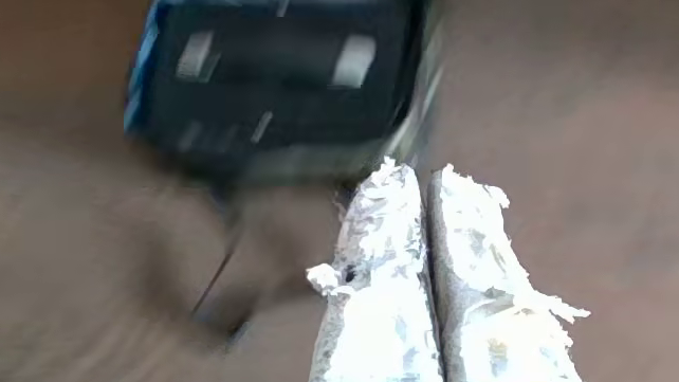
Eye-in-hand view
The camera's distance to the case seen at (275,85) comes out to 70.0 cm.
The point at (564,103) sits 80.4 cm from the camera.
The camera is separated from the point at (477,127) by 81.1 cm.
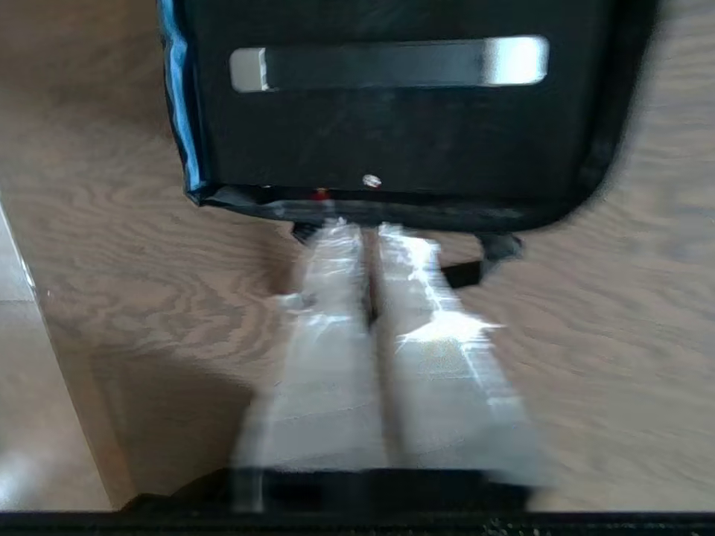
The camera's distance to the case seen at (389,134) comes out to 32.2 cm.
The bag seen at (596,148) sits 29.1 cm from the camera.
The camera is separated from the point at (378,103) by 31.6 cm.
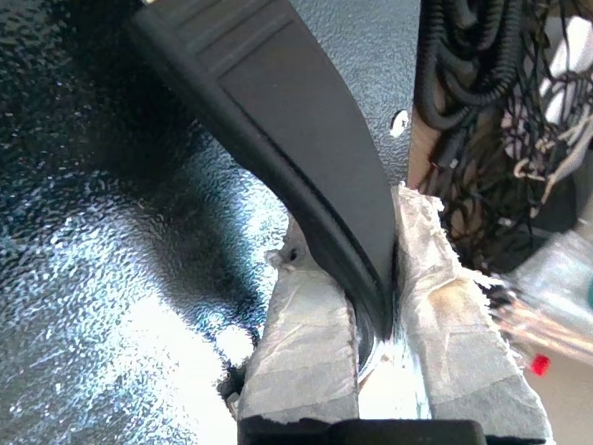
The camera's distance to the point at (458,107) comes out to 59.0 cm.
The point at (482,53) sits 54.7 cm from the camera.
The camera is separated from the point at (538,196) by 81.3 cm.
